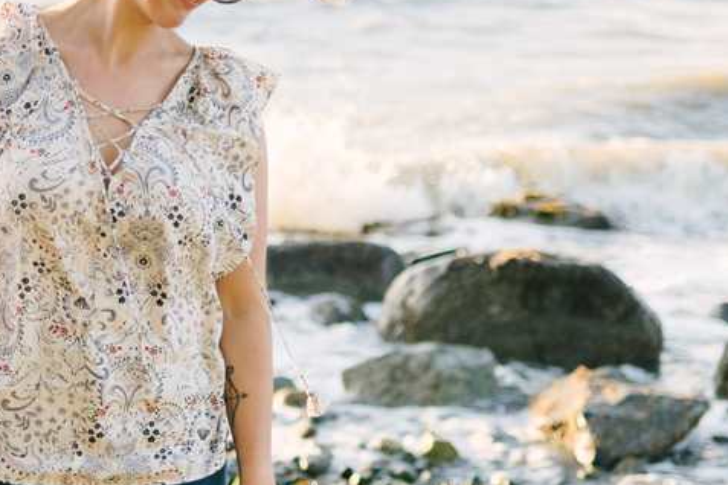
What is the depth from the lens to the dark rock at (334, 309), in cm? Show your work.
Edges: (308, 311), (361, 305)
Physical span parallel to the image plane ≈ 32.5 cm
Span in the image = √((361 - 308)² + (311 - 305)²) = 53 px
Focal length ≈ 1370 px
Depth = focal length · physical span / span in the image = 1370 · 32.5 / 53 = 840.1 cm
